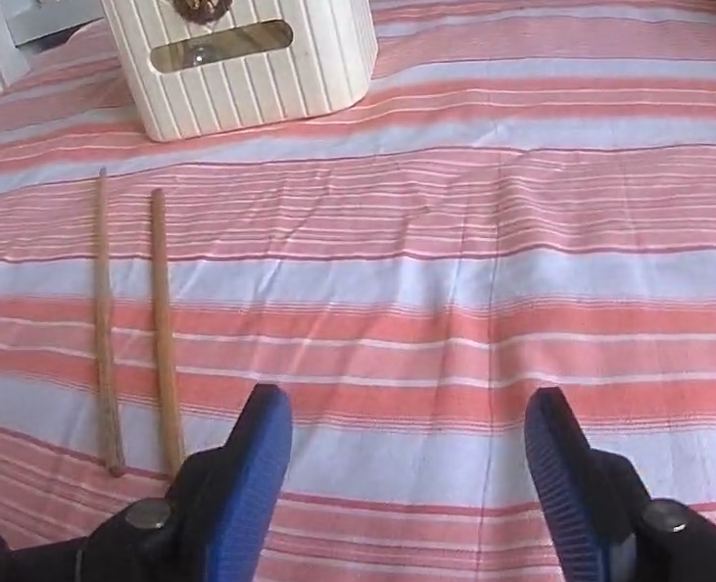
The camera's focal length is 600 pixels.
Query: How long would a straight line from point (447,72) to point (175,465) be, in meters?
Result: 0.292 meters
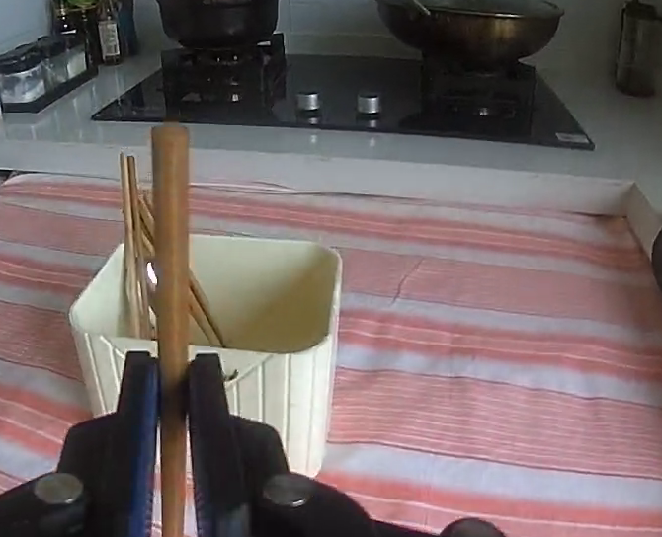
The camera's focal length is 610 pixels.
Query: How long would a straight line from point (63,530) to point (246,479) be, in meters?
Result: 0.029 meters
